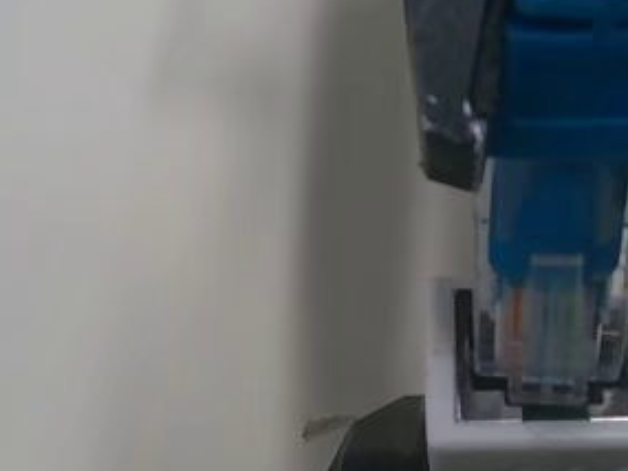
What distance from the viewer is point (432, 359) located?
0.241 feet

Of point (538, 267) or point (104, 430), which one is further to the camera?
point (104, 430)

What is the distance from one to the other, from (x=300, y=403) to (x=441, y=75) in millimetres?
58

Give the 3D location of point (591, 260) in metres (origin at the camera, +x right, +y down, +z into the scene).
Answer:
(0.021, 0.002, 0.063)

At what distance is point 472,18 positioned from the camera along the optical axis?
59 millimetres

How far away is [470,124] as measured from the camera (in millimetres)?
62

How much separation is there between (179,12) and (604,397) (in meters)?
0.128

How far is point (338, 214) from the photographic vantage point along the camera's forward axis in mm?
133

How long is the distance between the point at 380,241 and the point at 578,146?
6.9cm

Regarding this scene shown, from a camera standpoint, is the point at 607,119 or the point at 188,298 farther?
the point at 188,298

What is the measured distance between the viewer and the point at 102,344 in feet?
0.387

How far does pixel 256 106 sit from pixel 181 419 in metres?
0.062

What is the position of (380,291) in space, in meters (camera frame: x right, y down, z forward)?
(0.009, 0.008, 0.122)

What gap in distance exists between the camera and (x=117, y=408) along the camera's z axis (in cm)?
11.1

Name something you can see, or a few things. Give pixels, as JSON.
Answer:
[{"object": "blue cable", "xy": [604, 12]}]

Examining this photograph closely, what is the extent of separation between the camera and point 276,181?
0.456 ft

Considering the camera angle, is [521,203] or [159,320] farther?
[159,320]

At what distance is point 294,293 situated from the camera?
122 mm
